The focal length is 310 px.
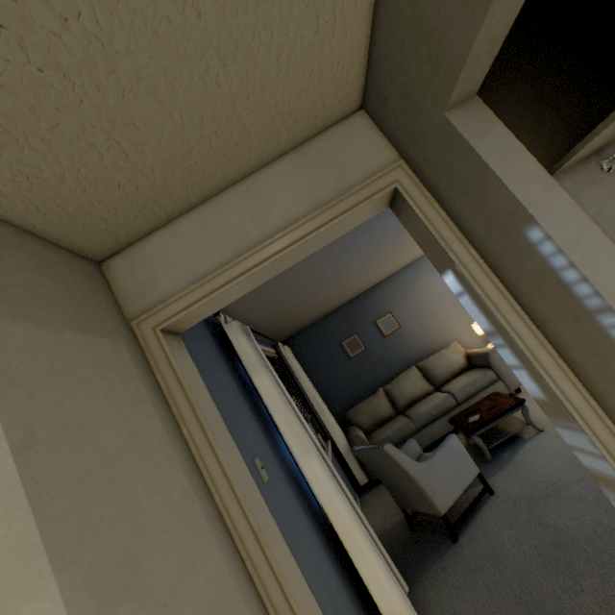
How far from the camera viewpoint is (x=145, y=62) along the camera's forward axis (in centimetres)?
77

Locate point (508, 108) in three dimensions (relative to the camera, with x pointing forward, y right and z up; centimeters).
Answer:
(113, 74, 73)

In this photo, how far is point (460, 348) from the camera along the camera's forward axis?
5.00 metres

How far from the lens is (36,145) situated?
2.61 feet

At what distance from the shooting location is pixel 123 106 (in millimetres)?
827

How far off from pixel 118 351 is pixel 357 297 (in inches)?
193

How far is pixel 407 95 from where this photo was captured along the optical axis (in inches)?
41.3

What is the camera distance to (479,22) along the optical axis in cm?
71

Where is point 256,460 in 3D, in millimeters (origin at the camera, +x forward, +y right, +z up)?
(1612, -270, -804)

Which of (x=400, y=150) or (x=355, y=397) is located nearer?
(x=400, y=150)

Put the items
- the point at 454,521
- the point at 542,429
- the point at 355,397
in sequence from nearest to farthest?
the point at 454,521 → the point at 542,429 → the point at 355,397

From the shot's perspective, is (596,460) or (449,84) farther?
(596,460)

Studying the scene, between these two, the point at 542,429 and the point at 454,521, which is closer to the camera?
the point at 454,521

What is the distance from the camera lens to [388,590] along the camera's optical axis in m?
1.82

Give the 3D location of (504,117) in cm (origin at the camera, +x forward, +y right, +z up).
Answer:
(112, 72, 69)

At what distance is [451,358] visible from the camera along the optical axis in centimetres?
488

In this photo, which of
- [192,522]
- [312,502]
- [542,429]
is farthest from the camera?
[542,429]

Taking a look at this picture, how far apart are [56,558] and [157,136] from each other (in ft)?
3.47

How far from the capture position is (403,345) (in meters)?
5.46

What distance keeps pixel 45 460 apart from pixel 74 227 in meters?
0.79

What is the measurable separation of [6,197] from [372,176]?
122cm

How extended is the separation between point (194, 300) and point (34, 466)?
27.7 inches

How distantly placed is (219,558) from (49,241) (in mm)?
1182
